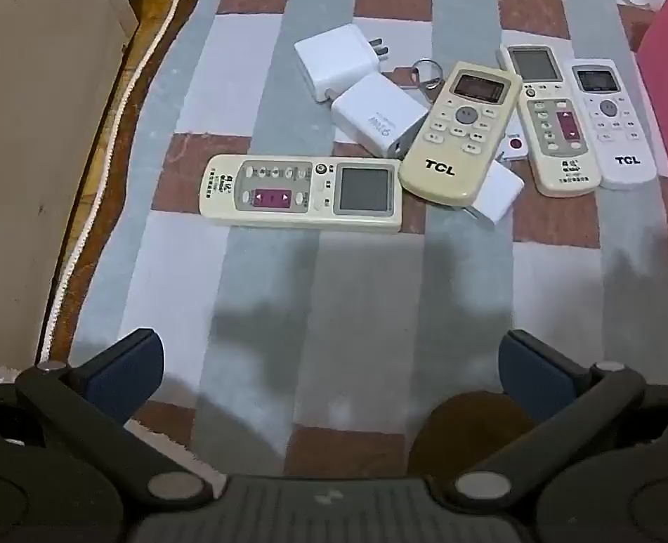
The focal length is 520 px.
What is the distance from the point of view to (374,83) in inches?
14.57

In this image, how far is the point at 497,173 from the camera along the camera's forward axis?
1.131ft

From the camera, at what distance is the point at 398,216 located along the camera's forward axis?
34.8cm

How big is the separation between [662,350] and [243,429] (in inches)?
11.63

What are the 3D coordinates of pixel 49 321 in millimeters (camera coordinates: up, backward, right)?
(-41, -347, -209)

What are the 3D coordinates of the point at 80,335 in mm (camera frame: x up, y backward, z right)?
(-49, -344, -180)

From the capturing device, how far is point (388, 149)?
0.355 m

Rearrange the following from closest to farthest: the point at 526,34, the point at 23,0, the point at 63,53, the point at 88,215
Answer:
the point at 23,0 → the point at 63,53 → the point at 88,215 → the point at 526,34

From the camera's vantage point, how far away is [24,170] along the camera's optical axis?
309 mm

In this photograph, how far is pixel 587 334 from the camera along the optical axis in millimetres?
332

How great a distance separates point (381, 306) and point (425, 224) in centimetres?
6.6

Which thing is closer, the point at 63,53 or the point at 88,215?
the point at 63,53

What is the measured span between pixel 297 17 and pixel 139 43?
154 millimetres

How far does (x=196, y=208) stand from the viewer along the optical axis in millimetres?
374

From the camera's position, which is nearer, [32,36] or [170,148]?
[32,36]

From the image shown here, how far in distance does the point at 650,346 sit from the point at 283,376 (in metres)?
0.258

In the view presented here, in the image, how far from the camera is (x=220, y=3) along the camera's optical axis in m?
0.446

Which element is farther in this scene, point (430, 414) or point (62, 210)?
point (62, 210)

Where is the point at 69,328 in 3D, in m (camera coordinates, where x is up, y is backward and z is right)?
(-0.045, -0.345, -0.190)

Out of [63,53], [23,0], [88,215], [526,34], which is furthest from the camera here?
[526,34]

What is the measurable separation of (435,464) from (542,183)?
0.207 meters

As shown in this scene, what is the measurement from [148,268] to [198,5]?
0.875ft

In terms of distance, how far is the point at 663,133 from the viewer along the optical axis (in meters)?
0.374
